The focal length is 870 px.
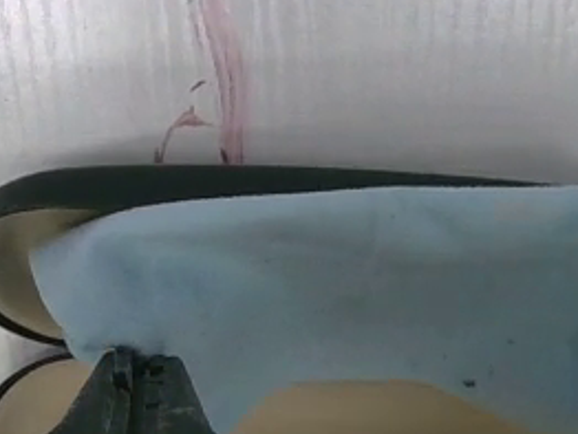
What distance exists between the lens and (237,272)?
154 mm

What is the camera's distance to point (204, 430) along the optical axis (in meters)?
0.103

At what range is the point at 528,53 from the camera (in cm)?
19.7

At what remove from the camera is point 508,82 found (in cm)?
19.8

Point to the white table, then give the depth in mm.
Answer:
[210, 14], 186 mm

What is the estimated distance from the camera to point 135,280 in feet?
0.467

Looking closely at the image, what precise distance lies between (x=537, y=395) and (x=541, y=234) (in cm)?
4.1

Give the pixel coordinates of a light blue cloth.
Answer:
[398,300]

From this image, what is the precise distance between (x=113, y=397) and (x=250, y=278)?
0.150 feet

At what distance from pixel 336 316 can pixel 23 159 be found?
0.255 ft

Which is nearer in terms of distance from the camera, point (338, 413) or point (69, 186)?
point (69, 186)

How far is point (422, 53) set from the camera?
0.637 ft

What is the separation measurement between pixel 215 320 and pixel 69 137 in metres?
0.060

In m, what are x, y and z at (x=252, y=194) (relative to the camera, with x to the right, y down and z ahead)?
(-0.007, -0.004, 0.153)

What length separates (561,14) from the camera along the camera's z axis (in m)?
0.196

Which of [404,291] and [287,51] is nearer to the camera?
[404,291]

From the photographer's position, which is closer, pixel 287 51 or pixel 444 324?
pixel 444 324

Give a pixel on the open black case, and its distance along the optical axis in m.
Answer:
(1, 223), 0.146 m

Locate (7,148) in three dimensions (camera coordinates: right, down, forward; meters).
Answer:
(-0.062, -0.015, 0.187)

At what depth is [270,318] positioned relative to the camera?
16.3 cm
